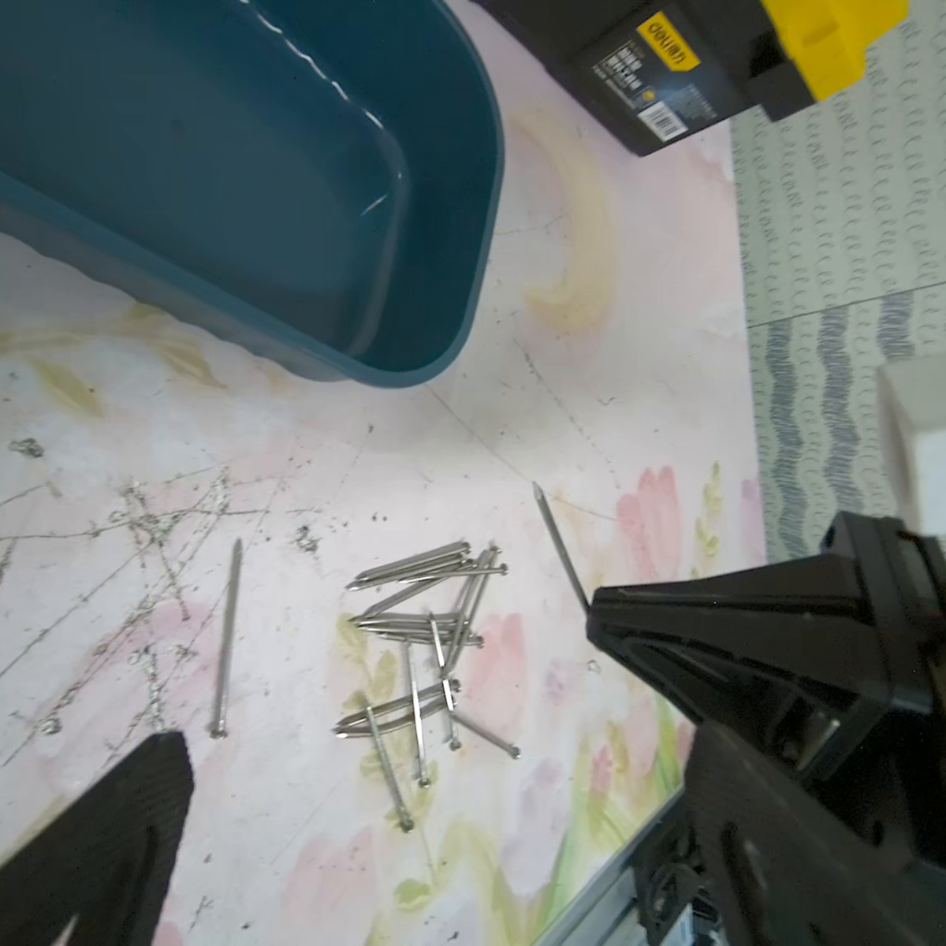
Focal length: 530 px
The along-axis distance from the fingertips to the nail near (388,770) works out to 11.1 cm.
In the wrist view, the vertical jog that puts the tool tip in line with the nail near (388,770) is 16.5 cm down.
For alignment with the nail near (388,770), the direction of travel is left.
